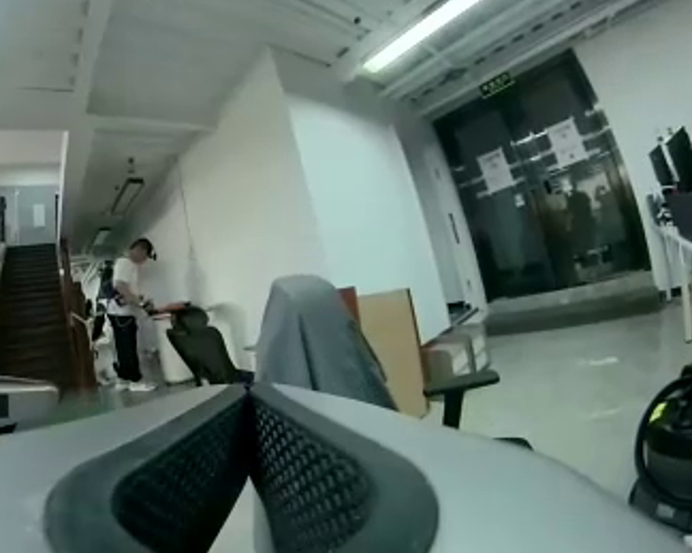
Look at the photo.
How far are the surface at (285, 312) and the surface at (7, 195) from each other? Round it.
32ft.
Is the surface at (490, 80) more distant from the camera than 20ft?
No.
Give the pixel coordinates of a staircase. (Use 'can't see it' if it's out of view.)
(28, 310)
